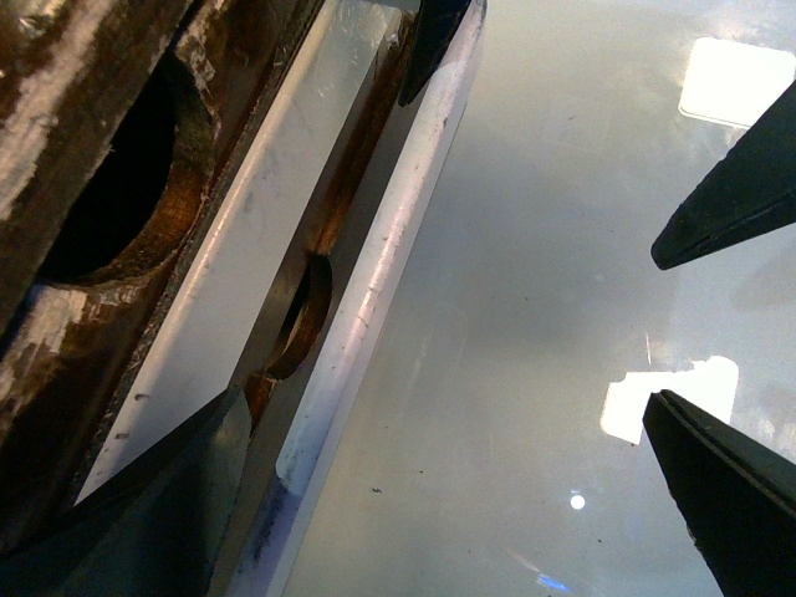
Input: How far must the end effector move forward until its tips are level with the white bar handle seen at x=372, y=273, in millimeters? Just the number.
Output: 11
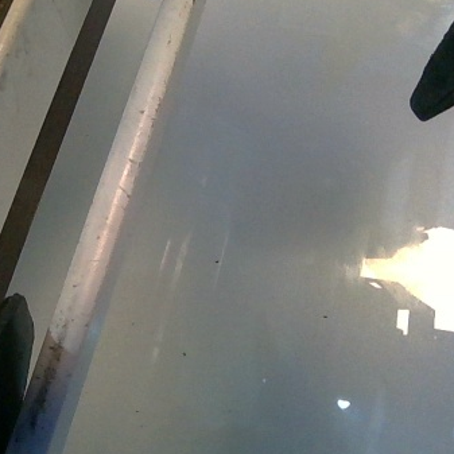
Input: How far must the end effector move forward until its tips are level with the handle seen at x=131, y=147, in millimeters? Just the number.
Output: 17
